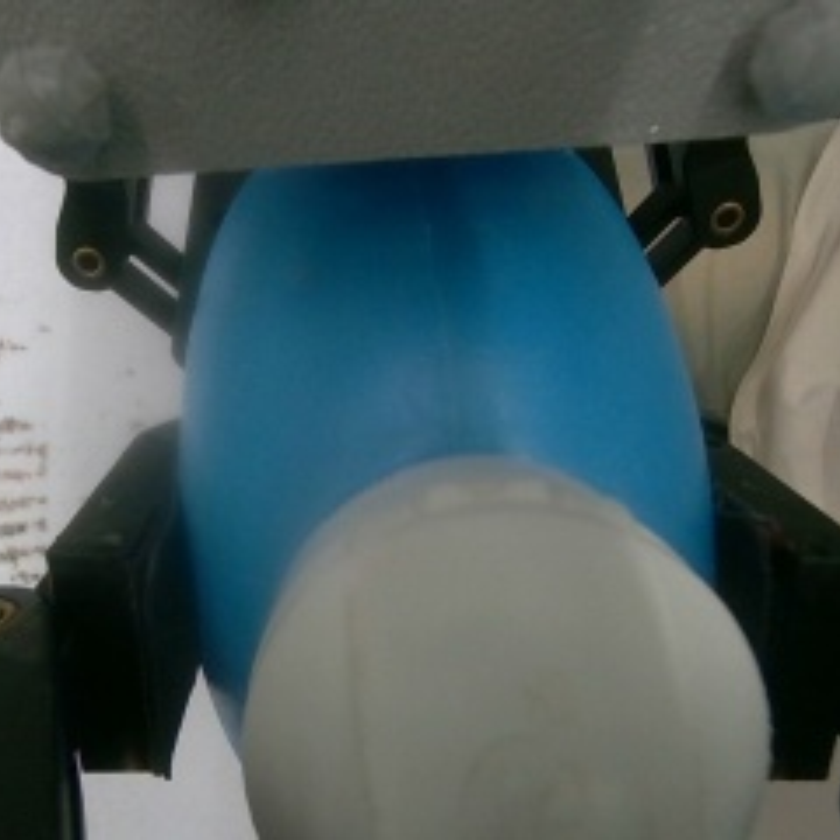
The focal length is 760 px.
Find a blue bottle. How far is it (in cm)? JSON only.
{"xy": [428, 323], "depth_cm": 7.3}
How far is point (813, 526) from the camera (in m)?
0.08
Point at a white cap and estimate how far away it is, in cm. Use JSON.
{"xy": [505, 691], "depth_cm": 5.2}
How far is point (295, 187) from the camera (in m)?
0.08
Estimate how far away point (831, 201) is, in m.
0.44
